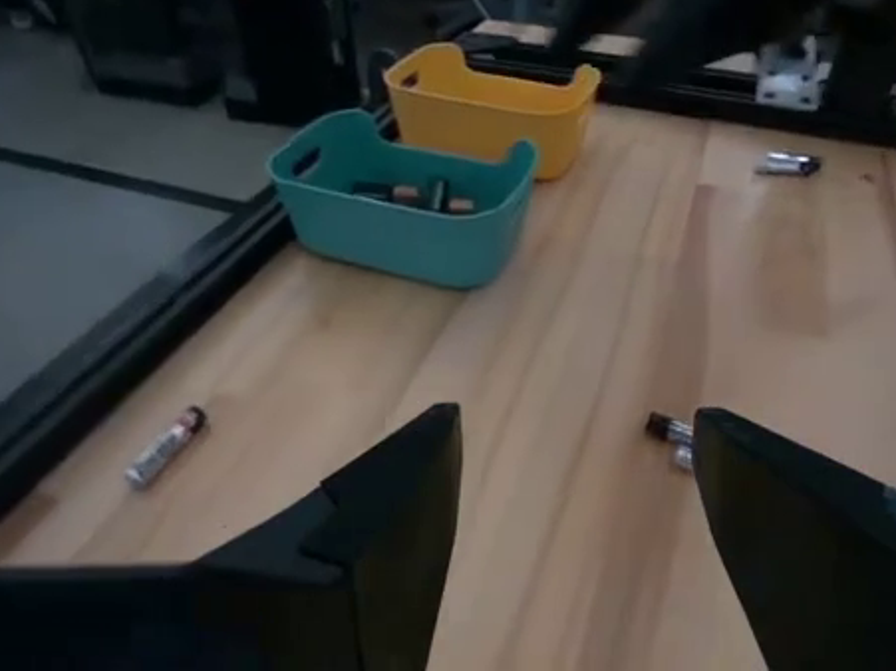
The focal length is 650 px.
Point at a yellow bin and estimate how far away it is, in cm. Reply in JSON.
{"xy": [465, 112], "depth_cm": 45.8}
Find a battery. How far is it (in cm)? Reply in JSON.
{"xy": [161, 451], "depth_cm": 29.3}
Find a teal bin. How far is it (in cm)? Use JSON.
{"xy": [448, 251], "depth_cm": 36.5}
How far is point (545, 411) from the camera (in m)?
0.323
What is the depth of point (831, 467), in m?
0.081
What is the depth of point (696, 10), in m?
0.249
